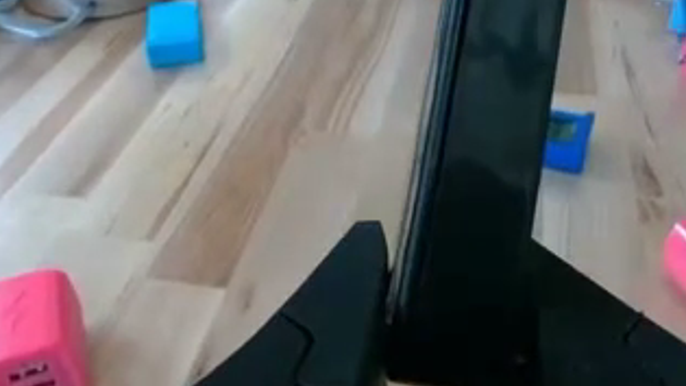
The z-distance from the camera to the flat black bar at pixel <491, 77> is 8 centimeters.
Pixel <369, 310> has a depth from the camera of 8 centimeters.
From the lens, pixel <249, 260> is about 32 centimeters away.
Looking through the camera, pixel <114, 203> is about 35 centimeters away.
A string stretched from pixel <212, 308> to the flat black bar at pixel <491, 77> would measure 24 centimeters.
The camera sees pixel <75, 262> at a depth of 32 centimeters.
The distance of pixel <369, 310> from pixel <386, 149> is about 30 centimeters.
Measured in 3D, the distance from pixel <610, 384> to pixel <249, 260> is 26 centimeters.
